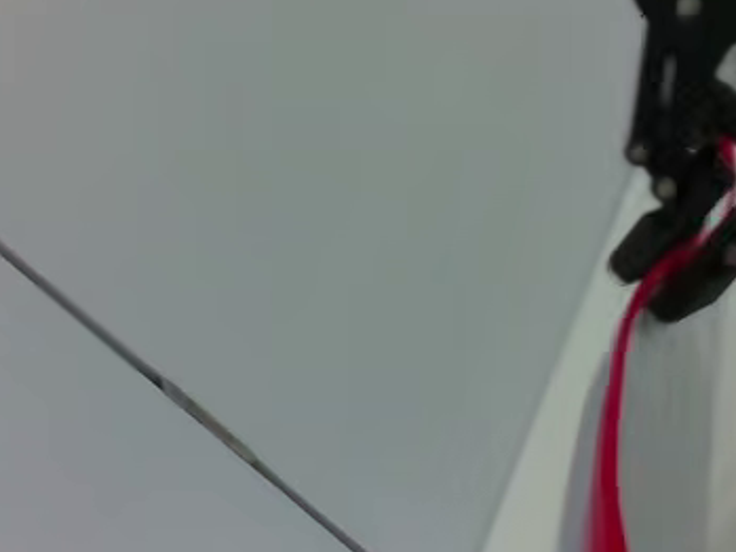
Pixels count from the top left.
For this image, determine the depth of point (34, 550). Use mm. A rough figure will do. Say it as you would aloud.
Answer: three hundred ninety-four millimetres
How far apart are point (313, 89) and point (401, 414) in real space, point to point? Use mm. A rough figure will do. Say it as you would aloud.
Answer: one hundred thirty-two millimetres
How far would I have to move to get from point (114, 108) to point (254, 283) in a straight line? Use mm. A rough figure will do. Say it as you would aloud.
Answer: eighty-two millimetres
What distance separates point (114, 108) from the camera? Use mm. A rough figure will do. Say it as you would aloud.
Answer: four hundred twenty millimetres
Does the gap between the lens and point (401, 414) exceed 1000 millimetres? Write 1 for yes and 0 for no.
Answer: 0
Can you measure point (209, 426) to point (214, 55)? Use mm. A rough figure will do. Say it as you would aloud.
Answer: one hundred thirty millimetres
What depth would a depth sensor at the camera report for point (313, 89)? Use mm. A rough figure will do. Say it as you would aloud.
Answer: four hundred eighty millimetres
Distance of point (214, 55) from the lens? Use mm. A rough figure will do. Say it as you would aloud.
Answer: four hundred forty-eight millimetres
